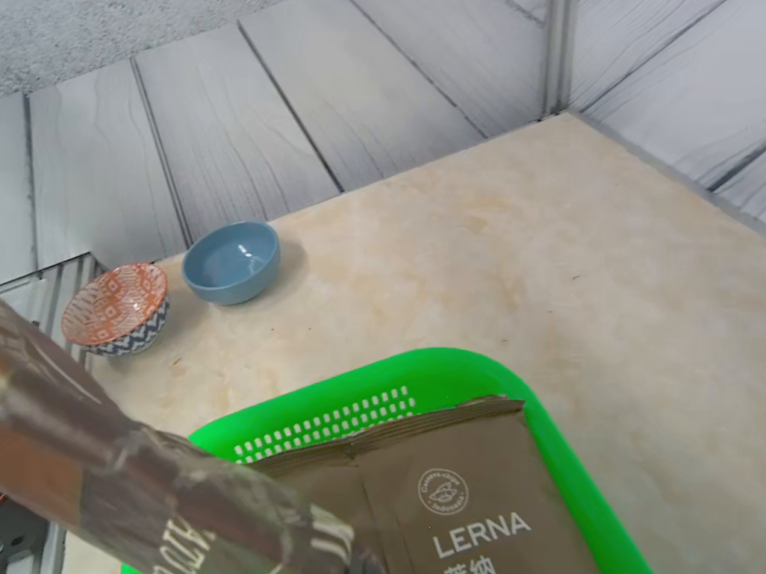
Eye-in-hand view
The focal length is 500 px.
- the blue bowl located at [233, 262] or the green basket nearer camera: The green basket
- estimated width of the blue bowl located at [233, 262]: 110 mm
